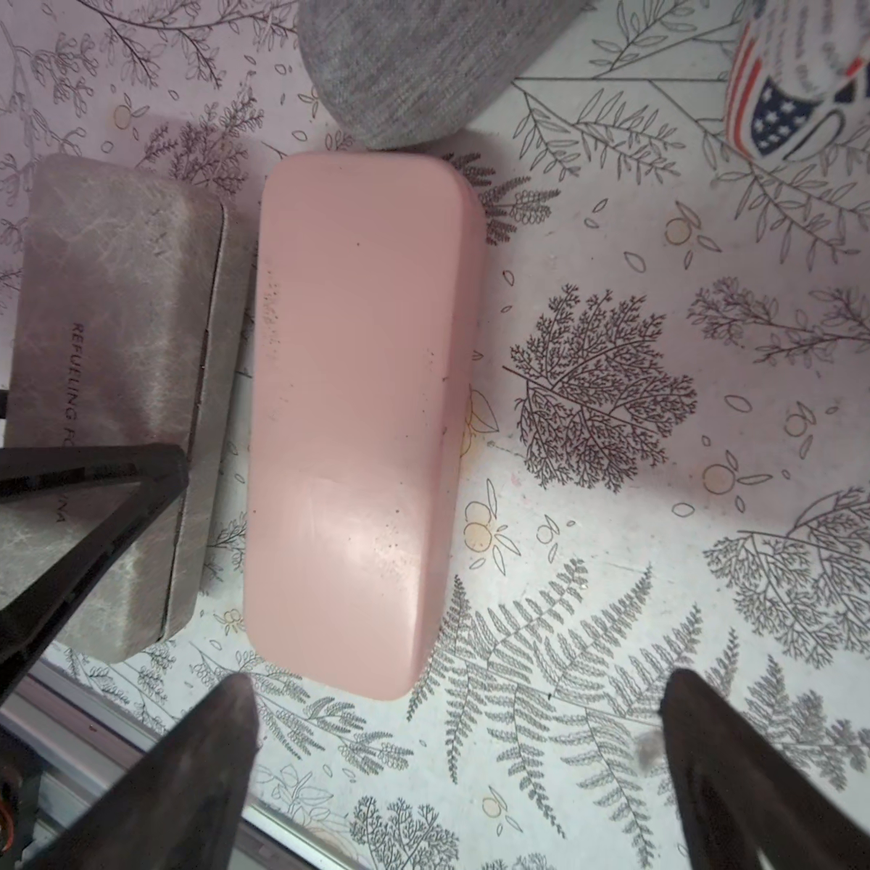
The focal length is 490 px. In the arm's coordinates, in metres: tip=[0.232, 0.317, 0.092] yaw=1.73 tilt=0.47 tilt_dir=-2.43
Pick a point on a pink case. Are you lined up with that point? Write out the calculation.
Pink case: pixel (370, 249)
Where the gripper would land: (519, 564)
Offset right in the picture ≈ -0.041 m
Offset up in the picture ≈ 0.098 m
Picture right, in the arm's axes = (cos(yaw), sin(yaw)) = (cos(1.73), sin(1.73)) = (-0.159, 0.987)
Picture up, in the arm's axes = (-sin(yaw), cos(yaw)) = (-0.987, -0.159)
Move = offset right × picture right + offset up × picture up = -0.041 × (-0.159, 0.987) + 0.098 × (-0.987, -0.159) = (-0.090, -0.056) m
New position = tip + move = (0.232, 0.317) + (-0.090, -0.056) = (0.142, 0.261) m
Length of the move = √((-0.090)² + (-0.056)²) = 0.106 m
Lined up (within 0.02 m)? 0.106 ≥ 0.02, so no
